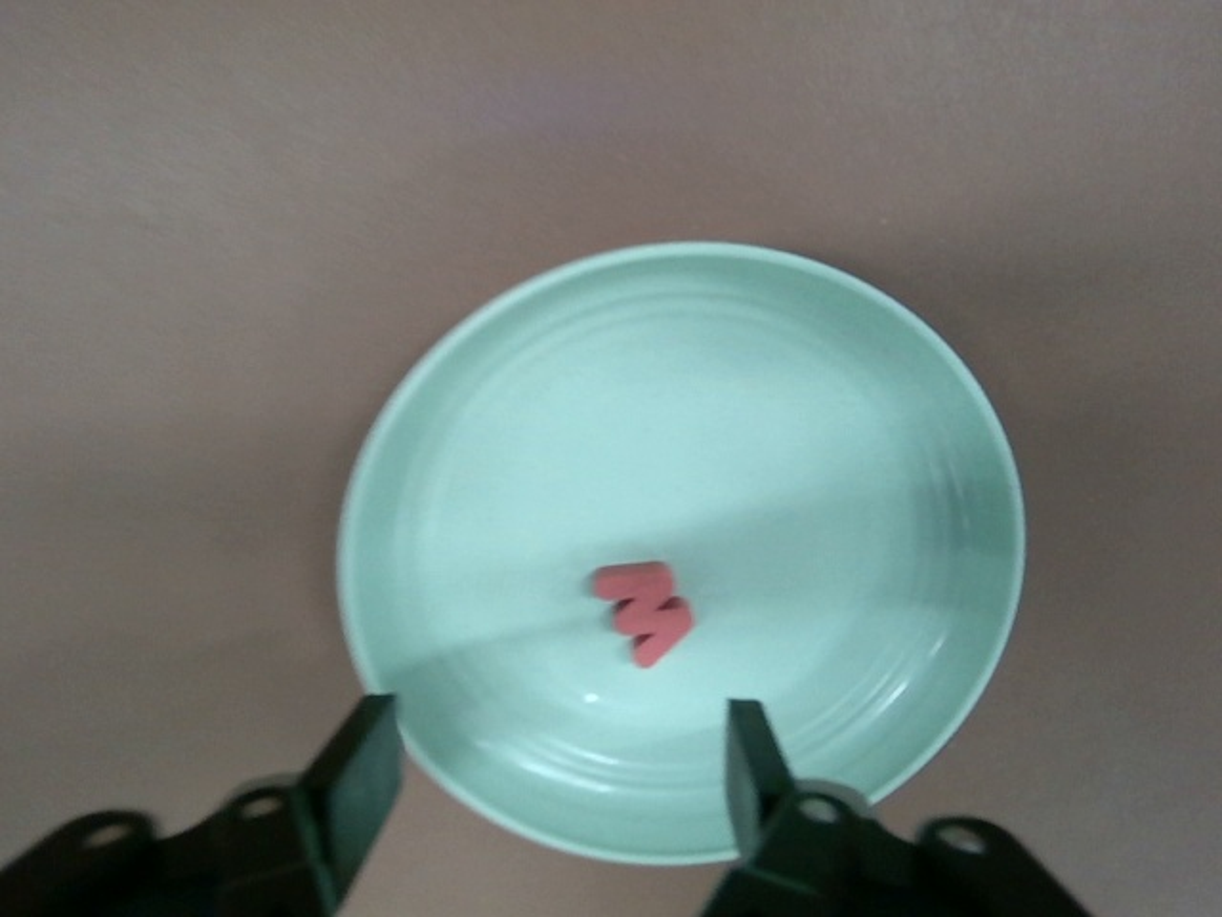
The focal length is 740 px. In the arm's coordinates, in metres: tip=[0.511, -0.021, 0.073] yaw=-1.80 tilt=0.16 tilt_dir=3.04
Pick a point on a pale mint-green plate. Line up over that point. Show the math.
Pale mint-green plate: pixel (722, 411)
Spot straight below the gripper: (574, 587)
Gap right in the picture ~ 0.045 m
Gap up in the picture ~ 0.057 m
Picture right, in the arm's axes = (cos(yaw), sin(yaw)) = (cos(-1.80), sin(-1.80)) = (-0.227, -0.974)
Picture up, in the arm's axes = (-sin(yaw), cos(yaw)) = (0.974, -0.227)
Move = gap right * picture right + gap up * picture up = 0.045 * (-0.227, -0.974) + 0.057 * (0.974, -0.227) = (0.045, -0.057) m
Target = tip + move = (0.511, -0.021) + (0.045, -0.057) = (0.556, -0.078) m
Distance to move = sqrt(0.045**2 + (-0.057)**2) = 0.073 m
Lined up before the move (within 0.02 m)? 0.073 >= 0.02, so no
